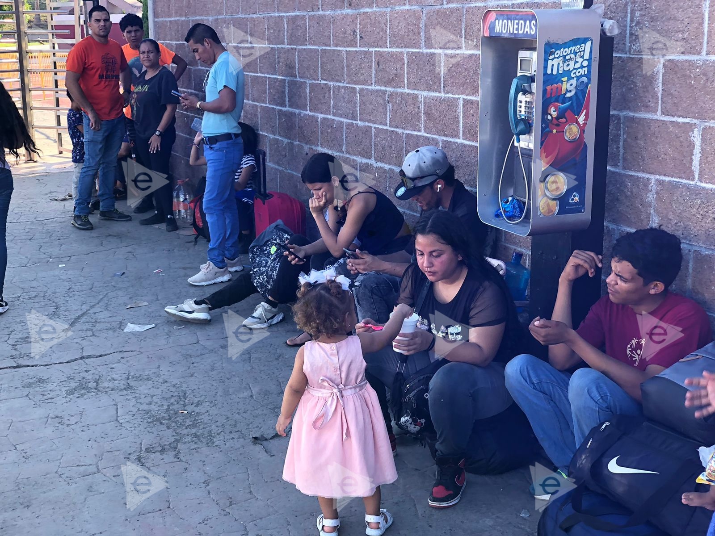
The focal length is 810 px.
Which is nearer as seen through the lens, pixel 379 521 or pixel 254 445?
pixel 379 521

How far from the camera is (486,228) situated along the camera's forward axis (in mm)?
4582

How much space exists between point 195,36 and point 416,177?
302 cm

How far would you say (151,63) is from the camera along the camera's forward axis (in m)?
8.05

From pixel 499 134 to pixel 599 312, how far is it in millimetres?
1266

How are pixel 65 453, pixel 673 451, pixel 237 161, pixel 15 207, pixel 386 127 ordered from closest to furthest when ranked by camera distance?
pixel 673 451 < pixel 65 453 < pixel 386 127 < pixel 237 161 < pixel 15 207

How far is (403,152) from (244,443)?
2.36 metres

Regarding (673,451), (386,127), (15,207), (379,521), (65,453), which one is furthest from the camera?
(15,207)

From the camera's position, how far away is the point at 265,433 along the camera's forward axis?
4160 mm

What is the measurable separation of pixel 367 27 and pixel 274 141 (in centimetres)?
193

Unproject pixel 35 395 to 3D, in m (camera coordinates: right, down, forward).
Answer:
(-1.86, 0.74, 4.65)

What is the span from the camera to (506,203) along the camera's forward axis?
4.22 metres

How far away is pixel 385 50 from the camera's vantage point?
218 inches

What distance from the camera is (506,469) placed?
3689mm

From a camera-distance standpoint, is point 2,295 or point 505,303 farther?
point 2,295

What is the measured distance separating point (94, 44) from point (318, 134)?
2.86m

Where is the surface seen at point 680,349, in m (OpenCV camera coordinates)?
(1.25, 0.32, 3.13)

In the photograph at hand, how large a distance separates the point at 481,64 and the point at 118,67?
5.15 meters

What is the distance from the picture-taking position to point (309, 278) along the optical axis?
12.0 feet

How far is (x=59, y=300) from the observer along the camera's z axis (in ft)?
20.5

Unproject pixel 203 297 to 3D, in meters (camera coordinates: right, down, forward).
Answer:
(-1.20, 0.23, 6.26)

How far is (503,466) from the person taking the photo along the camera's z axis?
12.0 feet

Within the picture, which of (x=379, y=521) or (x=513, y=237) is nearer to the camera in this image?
(x=379, y=521)
